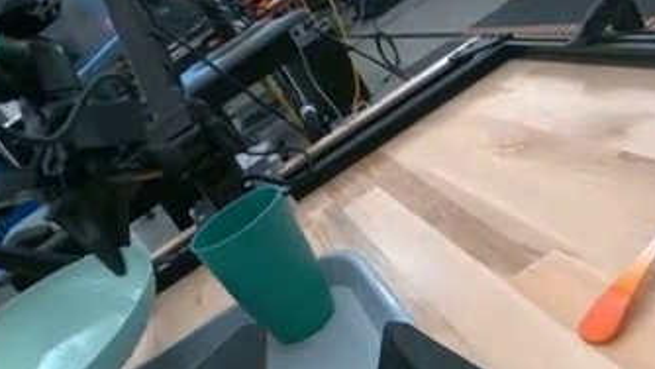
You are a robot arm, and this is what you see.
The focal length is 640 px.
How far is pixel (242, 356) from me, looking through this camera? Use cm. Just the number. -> 8.7
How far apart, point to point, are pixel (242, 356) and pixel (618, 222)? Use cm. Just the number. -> 38.0
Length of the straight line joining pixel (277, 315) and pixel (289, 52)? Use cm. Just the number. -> 94.0
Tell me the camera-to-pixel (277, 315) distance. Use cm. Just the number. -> 47.7
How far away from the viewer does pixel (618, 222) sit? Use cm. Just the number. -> 41.5
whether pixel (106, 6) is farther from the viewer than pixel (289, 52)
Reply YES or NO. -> NO
